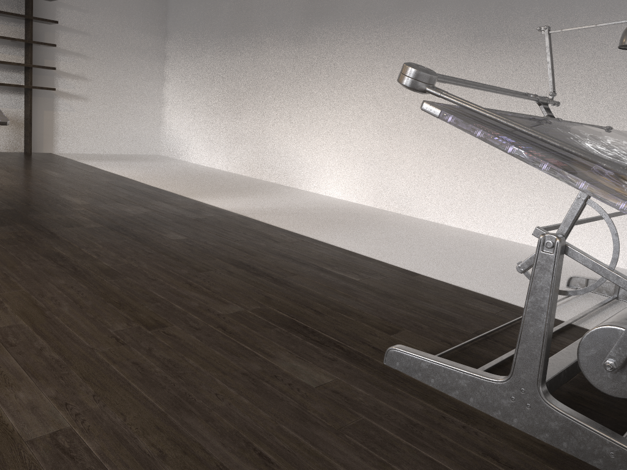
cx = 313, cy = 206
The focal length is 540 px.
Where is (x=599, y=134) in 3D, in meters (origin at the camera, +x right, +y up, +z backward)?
(1.22, 0.31, -2.32)

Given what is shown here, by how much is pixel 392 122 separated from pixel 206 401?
12.8 feet

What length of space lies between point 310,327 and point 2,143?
593 cm

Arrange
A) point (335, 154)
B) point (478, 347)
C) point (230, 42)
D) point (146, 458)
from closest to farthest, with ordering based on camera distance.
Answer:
1. point (146, 458)
2. point (478, 347)
3. point (335, 154)
4. point (230, 42)

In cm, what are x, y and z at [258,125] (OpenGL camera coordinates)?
(-66, 96, -644)

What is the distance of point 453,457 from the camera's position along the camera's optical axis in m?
1.41

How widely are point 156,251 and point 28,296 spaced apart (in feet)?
2.87

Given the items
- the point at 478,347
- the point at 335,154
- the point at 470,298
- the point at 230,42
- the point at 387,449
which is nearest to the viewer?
the point at 387,449

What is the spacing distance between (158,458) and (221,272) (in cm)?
150

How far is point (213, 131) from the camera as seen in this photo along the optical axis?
7083mm

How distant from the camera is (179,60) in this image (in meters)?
7.57

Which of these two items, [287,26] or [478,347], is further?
[287,26]

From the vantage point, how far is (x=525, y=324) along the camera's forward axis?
5.07 feet

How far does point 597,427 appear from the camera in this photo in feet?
4.71

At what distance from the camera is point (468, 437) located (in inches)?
59.3

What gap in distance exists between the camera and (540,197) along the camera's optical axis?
4.12 metres

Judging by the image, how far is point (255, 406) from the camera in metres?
1.56

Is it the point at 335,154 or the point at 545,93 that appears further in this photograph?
the point at 335,154

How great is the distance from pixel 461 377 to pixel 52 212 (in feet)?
10.00

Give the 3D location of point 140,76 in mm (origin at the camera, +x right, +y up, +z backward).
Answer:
(-2439, 1841, -7646)

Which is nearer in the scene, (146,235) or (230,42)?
(146,235)

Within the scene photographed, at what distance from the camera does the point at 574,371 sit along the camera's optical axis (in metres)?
1.78

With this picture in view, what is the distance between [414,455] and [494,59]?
11.9ft
